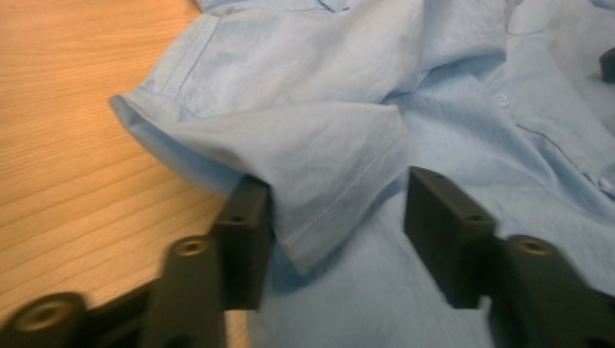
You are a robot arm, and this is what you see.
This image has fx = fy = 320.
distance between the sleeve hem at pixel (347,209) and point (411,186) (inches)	1.0
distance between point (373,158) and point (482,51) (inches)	4.8
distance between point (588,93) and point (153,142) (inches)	11.0
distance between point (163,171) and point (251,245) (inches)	3.9
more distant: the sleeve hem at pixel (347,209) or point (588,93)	point (588,93)
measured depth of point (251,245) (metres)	0.071
